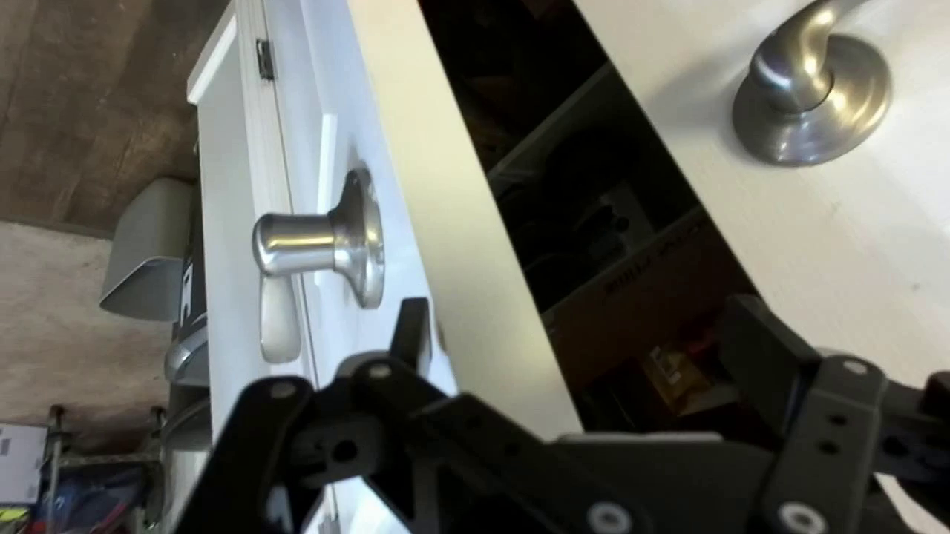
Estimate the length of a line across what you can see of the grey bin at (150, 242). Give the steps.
Actual span ≈ 34.4 cm
Edge pixels: (137, 318), (155, 180)
Span in pixels = sqrt((155 - 137)^2 + (318 - 180)^2) = 139 px
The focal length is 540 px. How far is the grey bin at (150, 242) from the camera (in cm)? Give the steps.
Depth = focal length * actual span / span in pixels = 540 * 34.4 / 139 = 133.6 cm
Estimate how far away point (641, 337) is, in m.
0.65
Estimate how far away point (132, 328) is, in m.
1.87
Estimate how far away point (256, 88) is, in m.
0.87
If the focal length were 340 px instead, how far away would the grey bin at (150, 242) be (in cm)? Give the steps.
Depth = focal length * actual span / span in pixels = 340 * 34.4 / 139 = 84.1 cm
